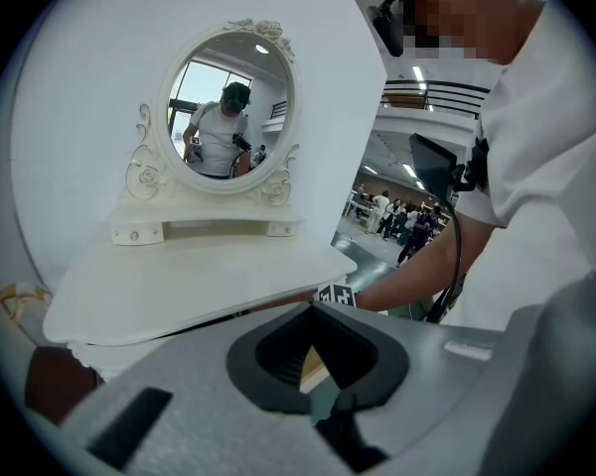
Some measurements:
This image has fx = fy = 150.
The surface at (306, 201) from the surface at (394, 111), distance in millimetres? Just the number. 3135
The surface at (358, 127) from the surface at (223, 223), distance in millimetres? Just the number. 1020
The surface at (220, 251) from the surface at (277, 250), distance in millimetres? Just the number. 215
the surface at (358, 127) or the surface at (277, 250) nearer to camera surface at (277, 250)
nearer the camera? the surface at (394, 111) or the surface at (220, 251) surface at (220, 251)
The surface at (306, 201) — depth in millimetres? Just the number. 860
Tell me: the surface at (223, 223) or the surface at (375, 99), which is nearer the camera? surface at (223, 223)
